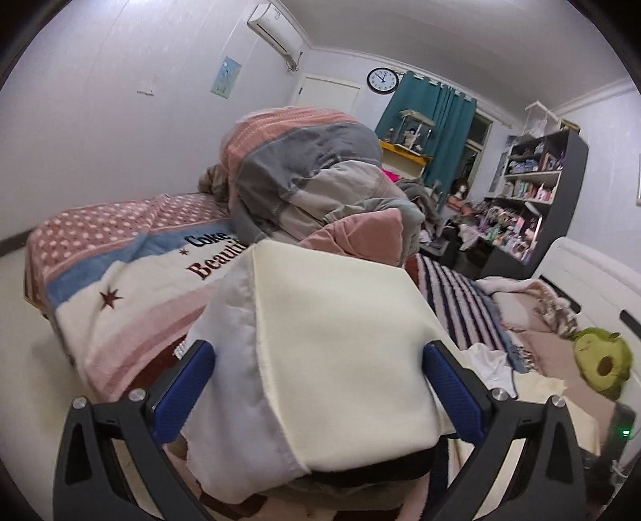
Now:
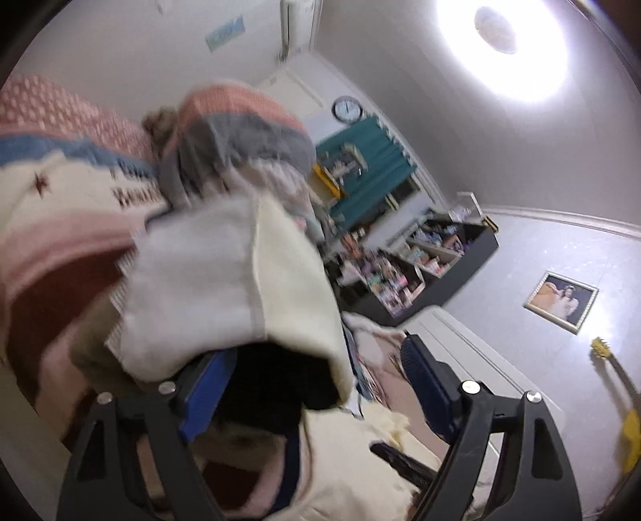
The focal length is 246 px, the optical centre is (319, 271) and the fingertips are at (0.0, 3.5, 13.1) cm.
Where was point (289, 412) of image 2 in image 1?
[413, 462]
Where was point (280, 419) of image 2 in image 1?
[402, 472]
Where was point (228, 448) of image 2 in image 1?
[360, 497]
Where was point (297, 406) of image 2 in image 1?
[417, 455]
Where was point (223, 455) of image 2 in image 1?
[355, 505]
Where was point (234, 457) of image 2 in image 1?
[368, 503]
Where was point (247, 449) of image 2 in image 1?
[381, 492]
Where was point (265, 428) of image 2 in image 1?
[388, 479]
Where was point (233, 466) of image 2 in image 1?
[368, 510]
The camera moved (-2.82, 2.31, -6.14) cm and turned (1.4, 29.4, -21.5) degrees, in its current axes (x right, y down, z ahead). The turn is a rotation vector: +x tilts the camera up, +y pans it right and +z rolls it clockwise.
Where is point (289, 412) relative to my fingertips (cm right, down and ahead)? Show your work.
In image 1: (413, 462)
Lens distortion: too large to triangulate
Depth by eye ≈ 20.8 cm
Right of the camera ≈ -2.9 cm
Down from the camera ≈ 13.6 cm
From the fingertips = (right, down, depth) − fingertips = (-2.9, 13.6, 20.8) − (0.0, 3.5, 13.1) = (-2.9, 10.1, 7.7) cm
Between the fingers? no
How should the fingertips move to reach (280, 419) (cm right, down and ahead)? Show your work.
In image 1: (402, 472)
Lens distortion: too large to triangulate
Depth by eye ≈ 19.9 cm
Right of the camera ≈ -3.7 cm
Down from the camera ≈ 13.9 cm
From the fingertips = (right, down, depth) − fingertips = (-3.7, 13.9, 19.9) − (0.0, 3.5, 13.1) = (-3.7, 10.4, 6.8) cm
Between the fingers? no
